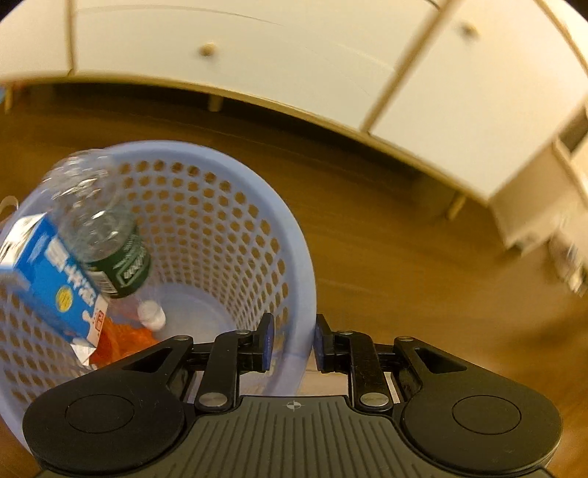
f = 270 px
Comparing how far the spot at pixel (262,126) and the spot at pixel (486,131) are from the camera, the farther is the spot at pixel (262,126).
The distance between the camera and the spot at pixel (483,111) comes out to 284 mm.
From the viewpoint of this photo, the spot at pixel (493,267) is 576 mm away.
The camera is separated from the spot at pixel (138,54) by 307 mm.
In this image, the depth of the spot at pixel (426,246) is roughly 520 mm.
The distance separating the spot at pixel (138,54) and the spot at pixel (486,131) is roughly 570 mm.
